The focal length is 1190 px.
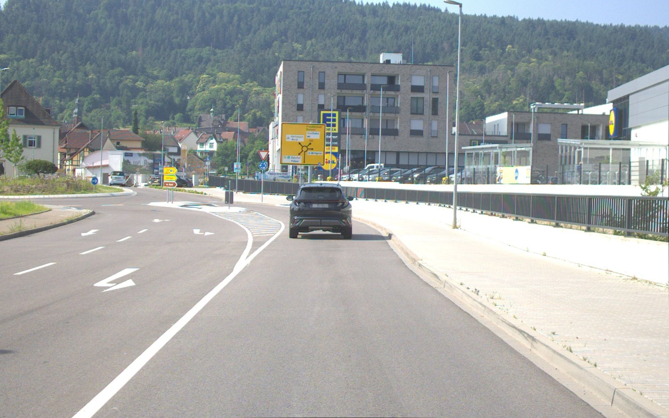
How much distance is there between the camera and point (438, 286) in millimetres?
18868

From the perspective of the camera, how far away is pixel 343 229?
34.8m

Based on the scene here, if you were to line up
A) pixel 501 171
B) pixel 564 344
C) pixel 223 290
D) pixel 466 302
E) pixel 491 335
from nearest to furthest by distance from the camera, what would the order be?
pixel 564 344 < pixel 491 335 < pixel 466 302 < pixel 223 290 < pixel 501 171

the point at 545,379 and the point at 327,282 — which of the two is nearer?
the point at 545,379

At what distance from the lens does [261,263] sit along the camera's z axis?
23887 mm

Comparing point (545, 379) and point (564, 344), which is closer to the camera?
point (545, 379)

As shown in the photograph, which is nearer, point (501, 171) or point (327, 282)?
point (327, 282)

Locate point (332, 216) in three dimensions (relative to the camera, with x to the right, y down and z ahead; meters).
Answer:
(0.02, 0.33, 34.29)

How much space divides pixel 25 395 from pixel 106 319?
16.0ft

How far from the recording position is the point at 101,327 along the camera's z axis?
13.1 metres

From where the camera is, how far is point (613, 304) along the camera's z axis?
49.3 feet

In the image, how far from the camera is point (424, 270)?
74.2 ft

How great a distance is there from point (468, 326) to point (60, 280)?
8.48 meters

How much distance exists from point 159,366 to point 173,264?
43.9 ft

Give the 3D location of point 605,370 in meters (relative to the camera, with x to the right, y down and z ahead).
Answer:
(2.16, 1.30, 9.46)

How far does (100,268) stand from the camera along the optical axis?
74.3 ft

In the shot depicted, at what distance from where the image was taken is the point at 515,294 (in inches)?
635

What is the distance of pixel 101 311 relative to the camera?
14.8m

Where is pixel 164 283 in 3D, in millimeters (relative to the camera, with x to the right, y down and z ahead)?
(-2679, 1256, 19128)

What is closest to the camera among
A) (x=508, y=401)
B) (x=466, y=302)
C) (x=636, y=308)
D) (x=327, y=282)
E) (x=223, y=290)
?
(x=508, y=401)

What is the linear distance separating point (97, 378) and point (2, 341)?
260cm

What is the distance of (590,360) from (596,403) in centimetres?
138

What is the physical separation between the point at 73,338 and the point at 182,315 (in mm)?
2450
